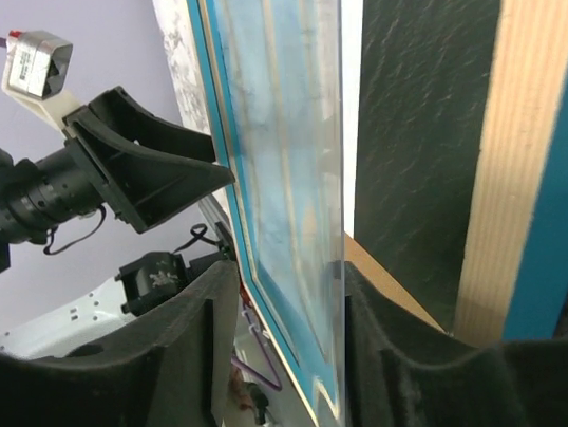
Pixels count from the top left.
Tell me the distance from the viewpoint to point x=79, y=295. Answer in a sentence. Point x=79, y=295 sits about 831 mm away.
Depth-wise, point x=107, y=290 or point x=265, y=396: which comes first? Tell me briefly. Closer: point x=107, y=290
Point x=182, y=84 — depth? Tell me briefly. Close to 605 mm.
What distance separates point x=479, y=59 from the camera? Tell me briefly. About 101 mm from the camera.
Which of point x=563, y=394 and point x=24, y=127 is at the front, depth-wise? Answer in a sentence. Point x=563, y=394 is closest.
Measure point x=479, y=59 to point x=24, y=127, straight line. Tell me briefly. Close to 758 mm.
